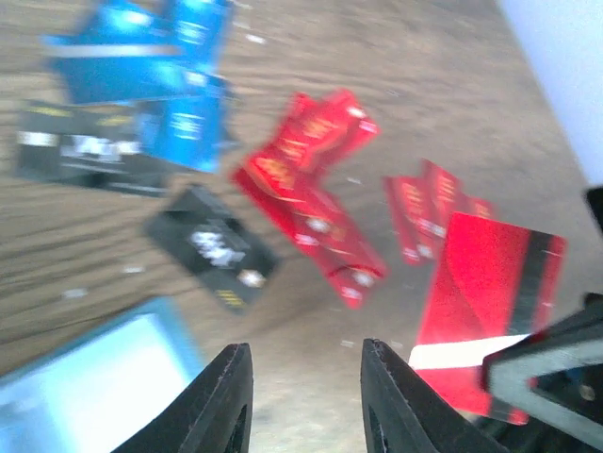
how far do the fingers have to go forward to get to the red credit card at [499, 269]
8.7 cm
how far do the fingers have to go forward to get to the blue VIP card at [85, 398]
6.5 cm
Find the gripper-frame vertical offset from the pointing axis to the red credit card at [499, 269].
2.4 cm down
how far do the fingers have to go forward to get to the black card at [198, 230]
15.2 cm
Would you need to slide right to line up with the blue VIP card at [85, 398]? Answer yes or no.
no
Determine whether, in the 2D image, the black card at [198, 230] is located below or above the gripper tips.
above
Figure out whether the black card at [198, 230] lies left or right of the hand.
left
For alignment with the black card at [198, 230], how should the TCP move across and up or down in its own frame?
7.2 cm left, 3.3 cm down
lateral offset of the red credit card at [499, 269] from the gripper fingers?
9.7 cm right
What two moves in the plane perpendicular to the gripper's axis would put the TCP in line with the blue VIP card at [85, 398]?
11.6 cm left, 8.9 cm down
